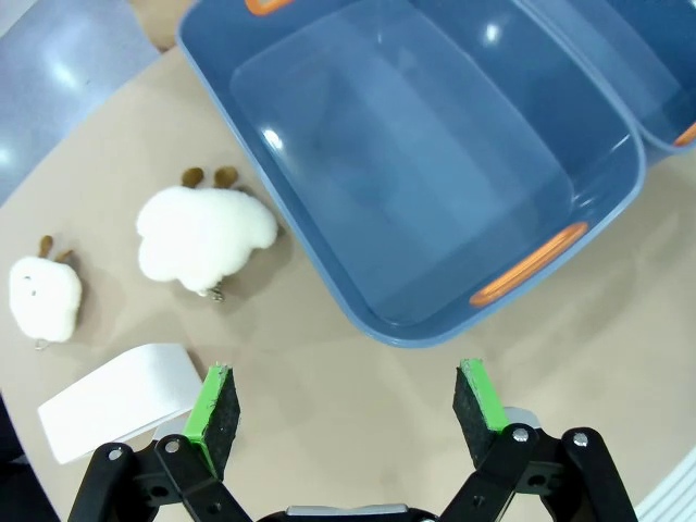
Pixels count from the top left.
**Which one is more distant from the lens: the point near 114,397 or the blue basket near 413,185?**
blue basket

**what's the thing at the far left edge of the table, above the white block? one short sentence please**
it's a small fluffy white plush toy with brown nubs on top.

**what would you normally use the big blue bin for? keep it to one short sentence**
it's normally used for storing or carrying things.

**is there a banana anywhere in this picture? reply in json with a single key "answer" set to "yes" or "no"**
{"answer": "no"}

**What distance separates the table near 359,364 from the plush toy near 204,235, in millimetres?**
137

